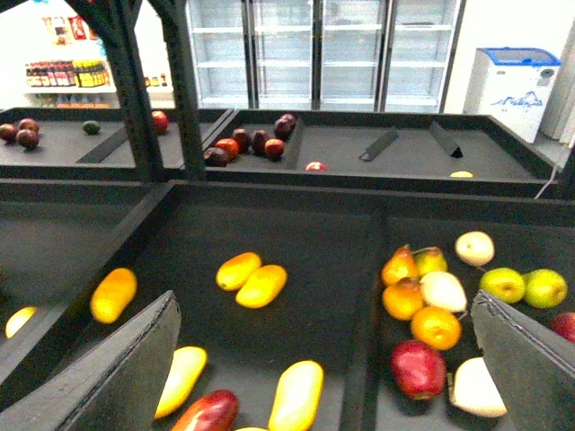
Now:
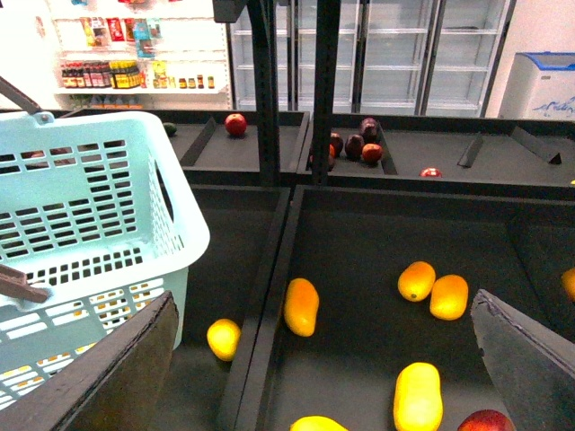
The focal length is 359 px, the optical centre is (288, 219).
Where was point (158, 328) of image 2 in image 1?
on the gripper
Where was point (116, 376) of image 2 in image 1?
on the gripper
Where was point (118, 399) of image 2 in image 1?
on the gripper
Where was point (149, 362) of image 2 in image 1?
on the gripper
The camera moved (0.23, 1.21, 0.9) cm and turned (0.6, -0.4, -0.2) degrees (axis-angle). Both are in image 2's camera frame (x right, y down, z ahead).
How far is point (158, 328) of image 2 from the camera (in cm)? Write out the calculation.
Match in image 1: it moves with the camera, so can't triangulate
Depth ~ 8.9 cm
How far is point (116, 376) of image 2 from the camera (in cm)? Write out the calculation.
Match in image 1: it moves with the camera, so can't triangulate
Depth ~ 7.3 cm
